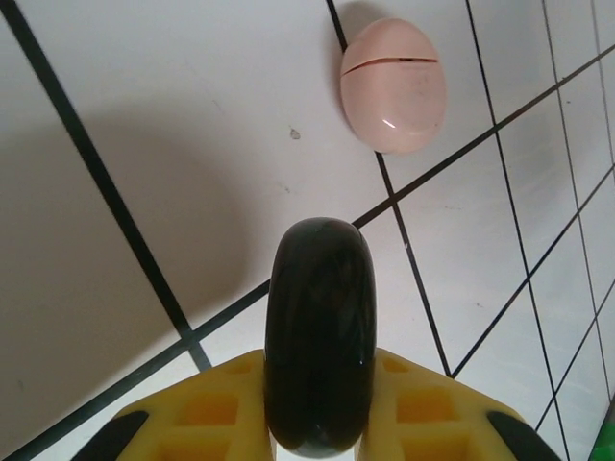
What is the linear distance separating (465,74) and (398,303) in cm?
12.6

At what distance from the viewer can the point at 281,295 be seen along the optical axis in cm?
6.7

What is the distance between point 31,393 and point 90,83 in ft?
0.25

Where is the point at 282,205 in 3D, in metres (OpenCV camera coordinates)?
(-0.008, -0.009, 0.129)

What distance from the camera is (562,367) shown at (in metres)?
0.28

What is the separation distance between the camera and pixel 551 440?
0.27 m

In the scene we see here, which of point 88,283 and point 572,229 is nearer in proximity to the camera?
point 88,283

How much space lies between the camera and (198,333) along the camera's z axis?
11.2 centimetres

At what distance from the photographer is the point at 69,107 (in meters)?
0.09

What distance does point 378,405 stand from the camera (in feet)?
0.21

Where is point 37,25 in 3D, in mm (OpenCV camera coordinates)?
(-62, -48, 87)

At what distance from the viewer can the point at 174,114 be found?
0.350 ft

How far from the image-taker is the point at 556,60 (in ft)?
0.88

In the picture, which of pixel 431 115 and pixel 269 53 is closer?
pixel 269 53

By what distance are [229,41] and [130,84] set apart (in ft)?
0.11

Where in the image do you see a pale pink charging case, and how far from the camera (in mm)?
(392,84), 133 mm

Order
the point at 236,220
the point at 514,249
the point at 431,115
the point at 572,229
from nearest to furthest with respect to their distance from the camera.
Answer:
the point at 236,220
the point at 431,115
the point at 514,249
the point at 572,229

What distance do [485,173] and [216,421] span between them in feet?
0.64
